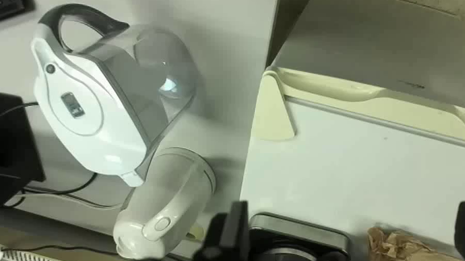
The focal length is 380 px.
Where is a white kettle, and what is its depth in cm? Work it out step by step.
Pixel: (164, 204)
Edge pixels: (131, 258), (196, 154)
Size in pixels = √((196 - 131)² + (258 - 154)²) = 123 px
Actual size ≈ 25.5 cm
Distance from the camera = focal length · actual size / size in pixels = 380 · 25.5 / 123 = 78.8 cm
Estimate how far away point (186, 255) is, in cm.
104.6
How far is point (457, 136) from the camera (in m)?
0.566
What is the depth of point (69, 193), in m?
1.056
